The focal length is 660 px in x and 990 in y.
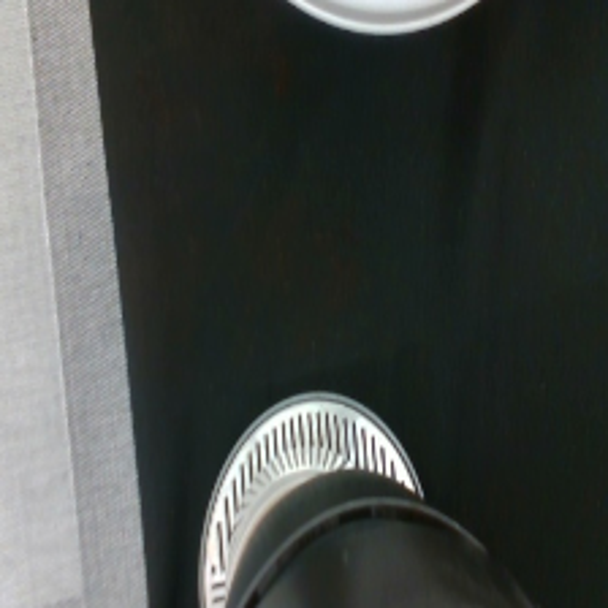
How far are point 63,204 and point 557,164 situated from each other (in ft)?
1.122

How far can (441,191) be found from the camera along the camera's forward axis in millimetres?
468

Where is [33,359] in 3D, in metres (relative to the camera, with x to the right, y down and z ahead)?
(-0.186, 0.024, 0.448)

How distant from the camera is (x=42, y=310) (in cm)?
45.0

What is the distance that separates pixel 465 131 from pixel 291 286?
142 millimetres

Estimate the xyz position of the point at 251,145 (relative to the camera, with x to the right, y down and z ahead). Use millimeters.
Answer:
(-44, -74, 462)

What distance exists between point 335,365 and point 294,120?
0.117 metres

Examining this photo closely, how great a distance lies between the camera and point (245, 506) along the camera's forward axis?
417mm

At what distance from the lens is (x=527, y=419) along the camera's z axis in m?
0.465

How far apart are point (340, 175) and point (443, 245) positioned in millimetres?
79

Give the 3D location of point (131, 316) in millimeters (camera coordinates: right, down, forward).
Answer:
(-123, 5, 452)

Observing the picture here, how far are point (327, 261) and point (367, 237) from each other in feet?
0.101

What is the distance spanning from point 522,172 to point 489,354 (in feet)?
0.291

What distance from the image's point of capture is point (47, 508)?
0.444 metres

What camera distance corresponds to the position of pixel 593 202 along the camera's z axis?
18.67 inches

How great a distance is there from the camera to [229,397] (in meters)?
0.453

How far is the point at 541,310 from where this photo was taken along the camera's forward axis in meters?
0.469

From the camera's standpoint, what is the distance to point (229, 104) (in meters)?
0.462
